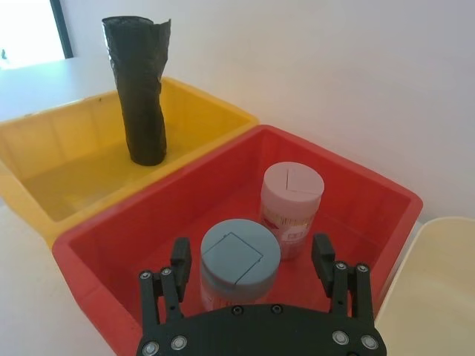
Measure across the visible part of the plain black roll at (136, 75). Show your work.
Real span ≈ 16.1 cm
Opposite edges: (136, 16), (136, 163)
Apparent span = 163 - 16 = 147 px
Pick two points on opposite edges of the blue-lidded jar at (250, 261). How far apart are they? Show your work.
Real span ≈ 4.6 cm
Opposite edges: (201, 261), (280, 261)
Apparent span = 280 - 201 = 79 px
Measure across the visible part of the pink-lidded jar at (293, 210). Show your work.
Real span ≈ 4.4 cm
Opposite edges: (261, 200), (313, 217)
Apparent span = sqrt((313 - 261)^2 + (217 - 200)^2) = 55 px
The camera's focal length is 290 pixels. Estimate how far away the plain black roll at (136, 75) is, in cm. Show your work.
Distance from the camera = focal length * real span / apparent span = 290 * 16.1 / 147 = 31.8 cm
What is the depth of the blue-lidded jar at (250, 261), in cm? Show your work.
Distance from the camera = focal length * real span / apparent span = 290 * 4.6 / 79 = 16.9 cm
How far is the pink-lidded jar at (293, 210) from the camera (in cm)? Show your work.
Distance from the camera = focal length * real span / apparent span = 290 * 4.4 / 55 = 23.2 cm
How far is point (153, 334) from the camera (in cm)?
10.4
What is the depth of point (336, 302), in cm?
13.0
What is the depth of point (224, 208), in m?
0.31
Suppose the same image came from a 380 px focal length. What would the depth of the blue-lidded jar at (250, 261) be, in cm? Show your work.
Distance from the camera = focal length * real span / apparent span = 380 * 4.6 / 79 = 22.1 cm
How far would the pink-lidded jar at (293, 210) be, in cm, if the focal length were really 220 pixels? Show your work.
Distance from the camera = focal length * real span / apparent span = 220 * 4.4 / 55 = 17.6 cm
